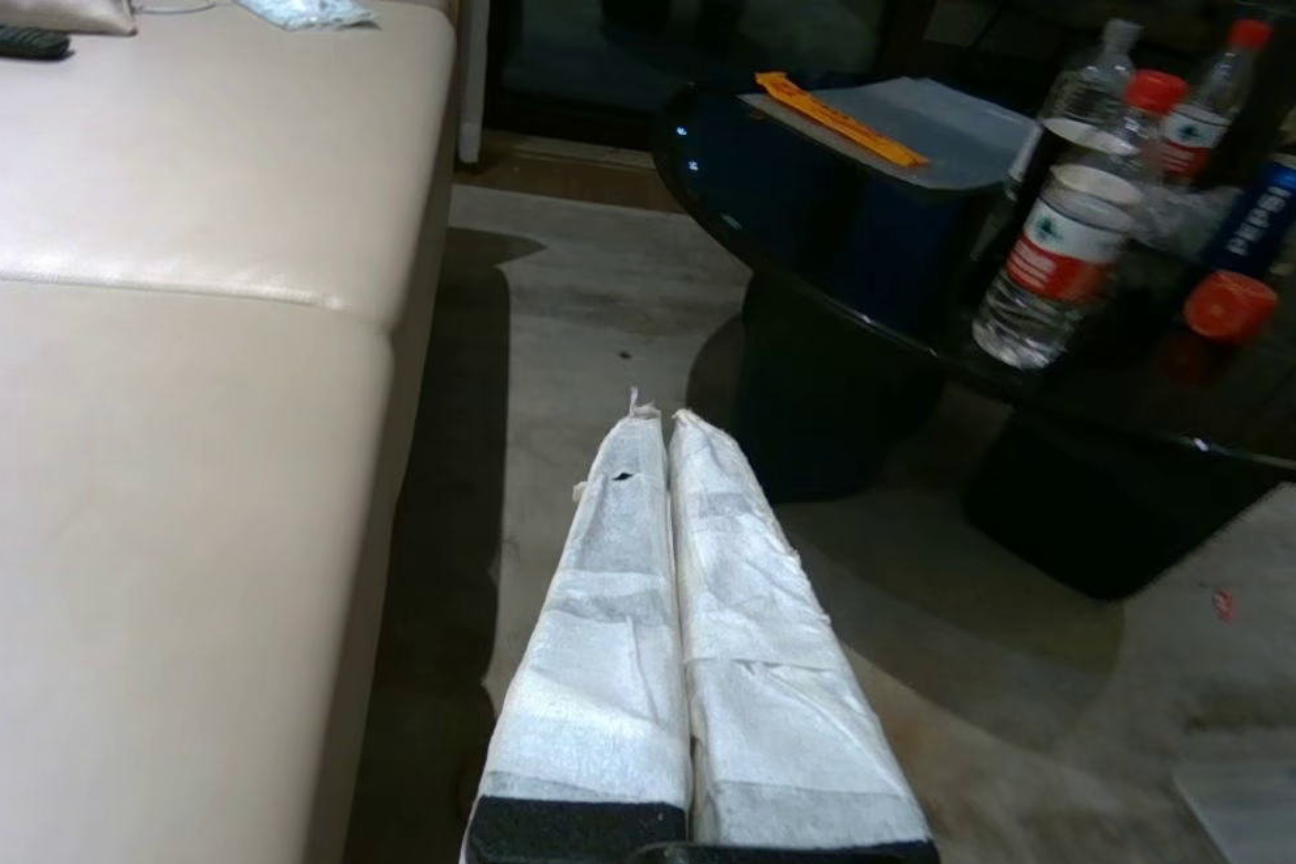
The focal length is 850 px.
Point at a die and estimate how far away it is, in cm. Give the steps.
Position in the image: (1231, 304)
Edge pixels: (1202, 282), (1256, 331)
Size in pixels = sqrt((1256 - 1202)^2 + (331 - 282)^2) = 73 px
Real size ≈ 6.4 cm
Distance from the camera = focal length * real size / size in pixels = 850 * 6.4 / 73 = 74.5 cm
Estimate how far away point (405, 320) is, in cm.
66.6
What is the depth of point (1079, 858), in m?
0.835
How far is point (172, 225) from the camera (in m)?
0.642
